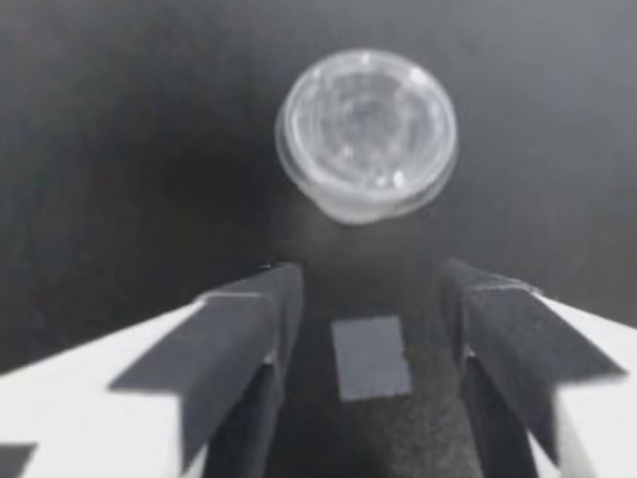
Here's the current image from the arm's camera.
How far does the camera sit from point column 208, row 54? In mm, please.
238
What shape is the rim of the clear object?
Round
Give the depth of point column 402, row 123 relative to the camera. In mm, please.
226
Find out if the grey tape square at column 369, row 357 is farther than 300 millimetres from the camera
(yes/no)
no
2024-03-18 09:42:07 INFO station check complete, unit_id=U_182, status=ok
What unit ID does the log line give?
The log line gives the unit ID as U_182.
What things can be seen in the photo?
There is a clear container, a small grey patch and two gripper fingers over a dark surface.
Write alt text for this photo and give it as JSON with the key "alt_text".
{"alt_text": "View from a gripper camera of a dark surface with a clear plastic container and a small grey patch between two gripper fingers."}
